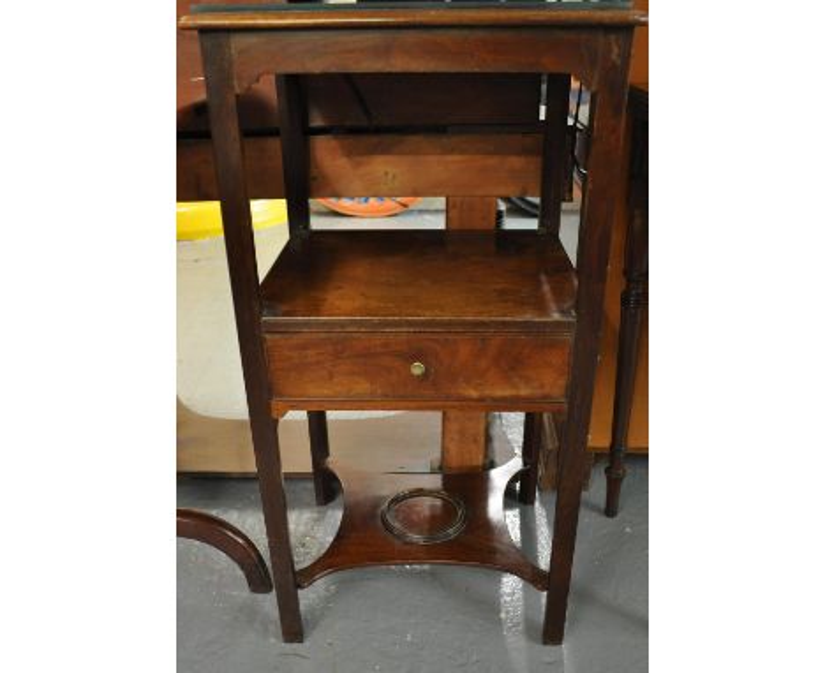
bigger one among the wooden table top edge and the chamfered leg at [586, 312] - The chamfered leg.
which nearer the chamfered leg at [586, 312] or the turned wooden leg at [630, 316] - The chamfered leg.
the wooden table top edge observed depth - 1.2m.
